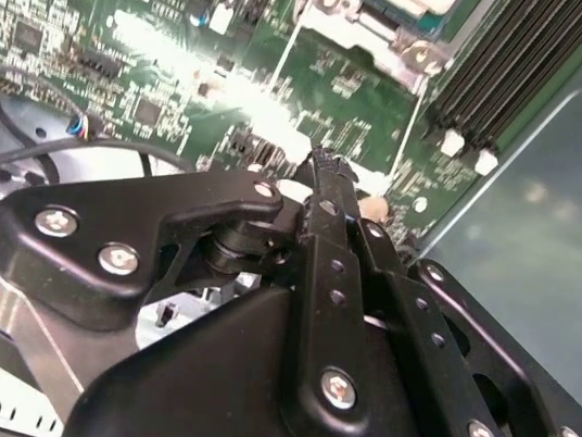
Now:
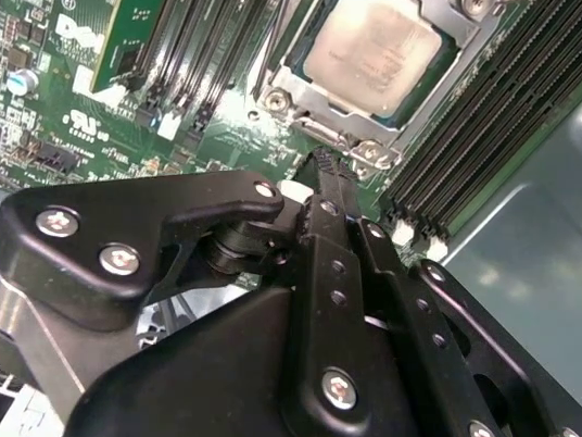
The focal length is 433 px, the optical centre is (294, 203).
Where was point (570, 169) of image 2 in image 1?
out of view
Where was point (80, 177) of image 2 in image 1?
[121, 89]
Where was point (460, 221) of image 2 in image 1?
[508, 136]
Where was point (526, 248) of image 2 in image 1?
out of view
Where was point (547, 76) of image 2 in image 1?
out of view
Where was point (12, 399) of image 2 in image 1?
hidden
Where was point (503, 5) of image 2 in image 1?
out of view
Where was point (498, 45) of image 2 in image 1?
out of view
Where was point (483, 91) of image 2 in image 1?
out of view
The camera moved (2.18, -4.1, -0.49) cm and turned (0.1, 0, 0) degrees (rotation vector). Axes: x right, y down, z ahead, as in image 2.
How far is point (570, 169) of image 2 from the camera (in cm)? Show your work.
Same point in image 1: out of view, so can't triangulate
Depth ~ 17.5 cm
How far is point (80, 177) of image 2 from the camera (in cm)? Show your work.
Same point in image 1: (121, 89)
Lens distortion: small
Corrected for the turn = (121, 89) rotated by (-0.1, 0, 0) degrees = (121, 90)
Disparity in y = 90 - 177 = -87 px
Pixels from centre = 90 - 203 = -113 px
Depth = (focal length * move down - pixels from centre * move ahead) / disparity = (433 * (-4.1) - (-113) * (-0.49)) / (-87) = (-1775.3 - 55.37) / (-87) = -1830.67 / (-87) = 21.0 cm
